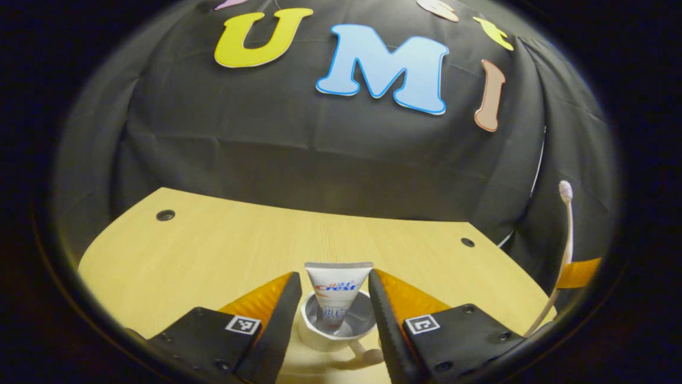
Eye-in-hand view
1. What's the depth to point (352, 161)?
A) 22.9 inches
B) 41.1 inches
A
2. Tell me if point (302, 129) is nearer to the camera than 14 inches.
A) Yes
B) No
B
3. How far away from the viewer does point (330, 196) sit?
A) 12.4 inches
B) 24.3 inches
B
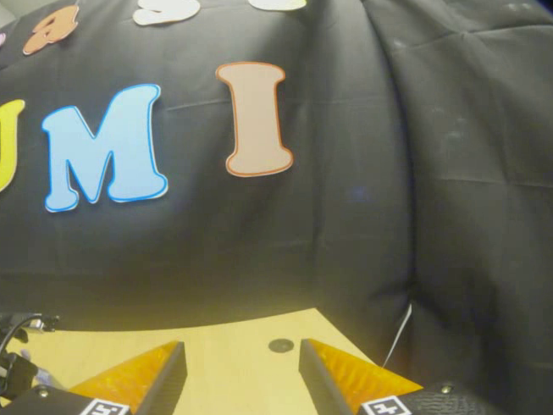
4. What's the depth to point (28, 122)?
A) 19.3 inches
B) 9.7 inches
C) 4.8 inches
A
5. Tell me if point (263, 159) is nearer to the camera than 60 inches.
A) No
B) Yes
B
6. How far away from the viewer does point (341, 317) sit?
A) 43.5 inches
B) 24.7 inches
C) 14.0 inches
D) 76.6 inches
B
